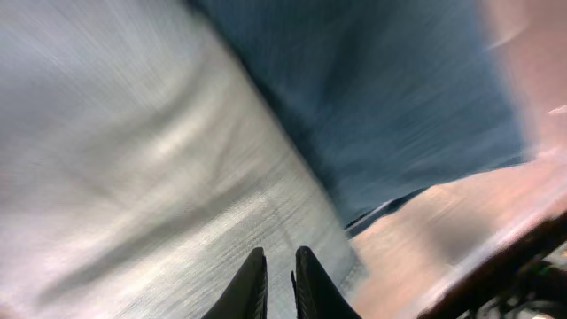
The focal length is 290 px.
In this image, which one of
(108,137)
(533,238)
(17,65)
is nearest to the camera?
(17,65)

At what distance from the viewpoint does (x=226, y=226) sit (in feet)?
0.509

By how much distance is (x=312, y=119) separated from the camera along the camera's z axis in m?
0.169

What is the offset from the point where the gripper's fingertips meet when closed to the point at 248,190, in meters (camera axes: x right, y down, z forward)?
(-0.018, -0.018, 0.061)

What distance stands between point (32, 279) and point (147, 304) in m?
0.053

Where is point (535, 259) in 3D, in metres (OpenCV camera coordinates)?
(0.319, 0.125, 0.361)

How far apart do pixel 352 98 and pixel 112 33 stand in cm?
12.3

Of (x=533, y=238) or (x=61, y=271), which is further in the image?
(x=533, y=238)

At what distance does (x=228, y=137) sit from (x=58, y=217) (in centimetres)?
8.4

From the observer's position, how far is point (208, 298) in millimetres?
161

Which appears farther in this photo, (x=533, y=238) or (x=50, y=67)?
(x=533, y=238)

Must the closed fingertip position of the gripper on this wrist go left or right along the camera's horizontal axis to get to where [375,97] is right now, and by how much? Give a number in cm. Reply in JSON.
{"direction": "right", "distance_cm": 5.5}

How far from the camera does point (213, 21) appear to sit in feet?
0.476

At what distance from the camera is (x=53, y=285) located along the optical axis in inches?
5.37

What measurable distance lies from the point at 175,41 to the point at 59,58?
0.151 ft

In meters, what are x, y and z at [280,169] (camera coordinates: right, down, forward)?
(-0.002, 0.005, 0.166)

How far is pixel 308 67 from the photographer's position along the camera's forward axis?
0.159m

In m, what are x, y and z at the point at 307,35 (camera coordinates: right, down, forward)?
(0.013, -0.066, 0.152)

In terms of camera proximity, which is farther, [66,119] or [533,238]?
[533,238]

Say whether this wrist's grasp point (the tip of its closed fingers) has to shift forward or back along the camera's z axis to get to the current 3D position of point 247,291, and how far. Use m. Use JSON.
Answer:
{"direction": "back", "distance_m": 0.030}

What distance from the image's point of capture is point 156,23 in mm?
126

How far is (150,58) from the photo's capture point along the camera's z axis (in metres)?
0.128

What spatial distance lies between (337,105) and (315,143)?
0.026 m

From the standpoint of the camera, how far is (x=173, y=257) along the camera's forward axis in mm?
151

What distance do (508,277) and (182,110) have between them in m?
0.412

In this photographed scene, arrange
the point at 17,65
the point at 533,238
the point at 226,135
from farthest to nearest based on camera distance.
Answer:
the point at 533,238
the point at 226,135
the point at 17,65

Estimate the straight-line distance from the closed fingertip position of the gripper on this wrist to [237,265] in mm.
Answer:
75
